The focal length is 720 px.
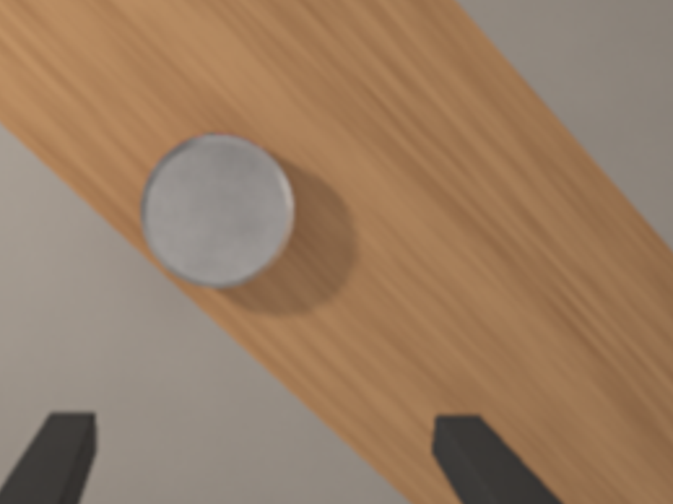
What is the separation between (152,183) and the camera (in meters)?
0.38

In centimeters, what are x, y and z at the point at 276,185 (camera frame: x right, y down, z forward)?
(-3.4, -3.6, 39.3)

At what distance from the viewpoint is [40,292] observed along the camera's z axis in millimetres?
418

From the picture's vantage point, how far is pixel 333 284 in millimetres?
446

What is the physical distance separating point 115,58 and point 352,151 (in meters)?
0.14

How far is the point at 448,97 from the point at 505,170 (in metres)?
0.06

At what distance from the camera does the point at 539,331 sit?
47.2cm

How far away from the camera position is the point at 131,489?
17.81 inches

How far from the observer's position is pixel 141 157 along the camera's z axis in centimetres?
41.3

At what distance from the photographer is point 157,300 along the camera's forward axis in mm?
431

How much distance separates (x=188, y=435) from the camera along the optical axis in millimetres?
451

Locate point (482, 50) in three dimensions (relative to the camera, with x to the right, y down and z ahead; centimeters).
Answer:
(7.8, -11.2, 43.2)
